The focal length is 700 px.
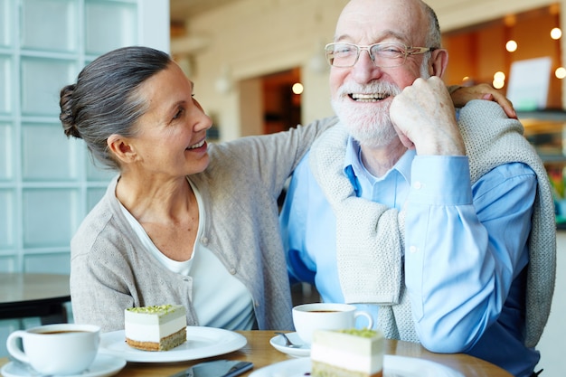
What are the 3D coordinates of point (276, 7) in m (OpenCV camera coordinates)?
(-0.09, -2.40, 9.32)

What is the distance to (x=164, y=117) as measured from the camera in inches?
64.6

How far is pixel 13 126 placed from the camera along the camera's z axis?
2.60 meters

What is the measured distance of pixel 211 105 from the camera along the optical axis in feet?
36.1

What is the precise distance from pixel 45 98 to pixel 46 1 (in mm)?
363

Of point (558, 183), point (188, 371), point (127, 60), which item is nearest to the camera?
point (188, 371)

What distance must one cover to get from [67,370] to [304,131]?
3.84 feet

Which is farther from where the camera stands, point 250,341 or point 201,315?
point 201,315

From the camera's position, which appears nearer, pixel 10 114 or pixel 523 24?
pixel 10 114

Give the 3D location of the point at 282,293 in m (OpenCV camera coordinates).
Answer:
(0.00, 0.28, 1.86)

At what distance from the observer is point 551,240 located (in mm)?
1530

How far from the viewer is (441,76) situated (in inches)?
73.1

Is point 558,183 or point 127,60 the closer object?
point 127,60

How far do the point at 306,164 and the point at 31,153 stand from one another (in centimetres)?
123

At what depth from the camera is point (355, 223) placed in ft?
5.06

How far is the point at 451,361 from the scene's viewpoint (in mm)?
1182

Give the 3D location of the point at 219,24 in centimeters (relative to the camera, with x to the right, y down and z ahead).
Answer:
(-96, -247, 1062)

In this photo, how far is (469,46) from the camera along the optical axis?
29.7 feet

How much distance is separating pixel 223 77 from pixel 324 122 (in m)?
8.06

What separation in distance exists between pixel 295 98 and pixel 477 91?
441 inches

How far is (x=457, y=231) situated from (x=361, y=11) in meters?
0.66

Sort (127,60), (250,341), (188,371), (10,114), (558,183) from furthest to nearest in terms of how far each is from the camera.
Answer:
1. (558,183)
2. (10,114)
3. (127,60)
4. (250,341)
5. (188,371)

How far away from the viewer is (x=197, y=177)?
1.83 meters
